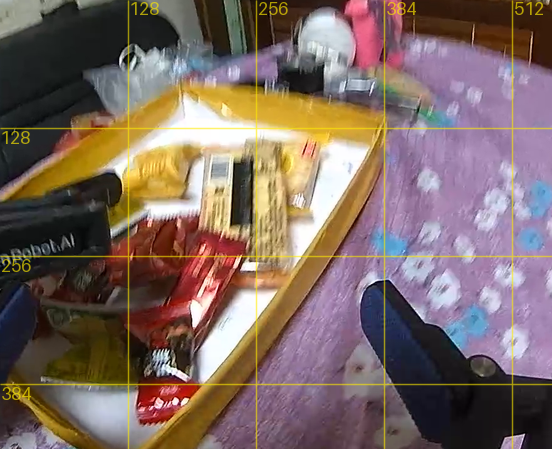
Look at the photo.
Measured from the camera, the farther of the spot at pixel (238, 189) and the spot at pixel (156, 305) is the spot at pixel (238, 189).
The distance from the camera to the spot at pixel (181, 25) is 1665 millimeters.
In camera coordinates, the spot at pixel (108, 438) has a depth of 153 millimeters.
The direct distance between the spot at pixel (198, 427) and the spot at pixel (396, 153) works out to 284 millimeters.
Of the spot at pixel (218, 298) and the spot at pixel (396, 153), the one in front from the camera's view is the spot at pixel (218, 298).
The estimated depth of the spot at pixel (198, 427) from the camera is 148 millimeters.
